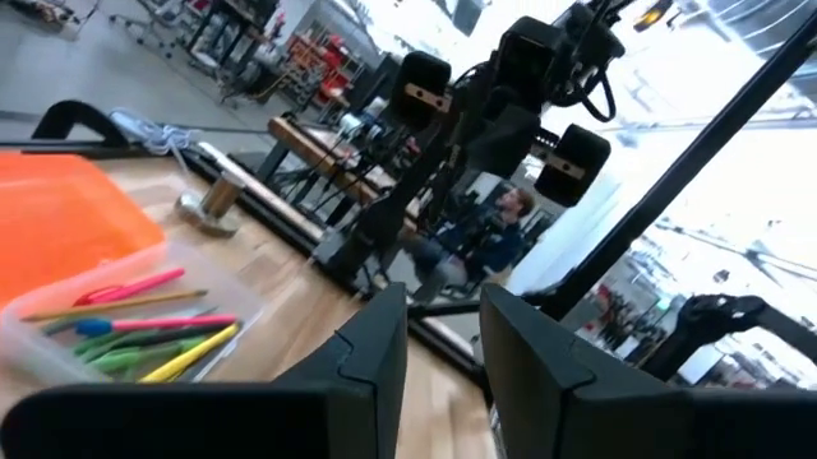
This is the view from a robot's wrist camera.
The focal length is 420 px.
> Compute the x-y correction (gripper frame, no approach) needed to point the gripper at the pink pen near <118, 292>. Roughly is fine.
11 in to the left and 5 in down.
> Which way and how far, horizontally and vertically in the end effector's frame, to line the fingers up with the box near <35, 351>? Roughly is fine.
10 in to the left and 4 in down.
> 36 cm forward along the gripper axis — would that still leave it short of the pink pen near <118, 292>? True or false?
False.
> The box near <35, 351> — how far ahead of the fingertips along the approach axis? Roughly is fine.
Approx. 5 in.
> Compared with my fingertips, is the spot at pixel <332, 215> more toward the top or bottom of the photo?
Top.
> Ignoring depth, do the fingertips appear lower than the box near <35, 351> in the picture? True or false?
False.
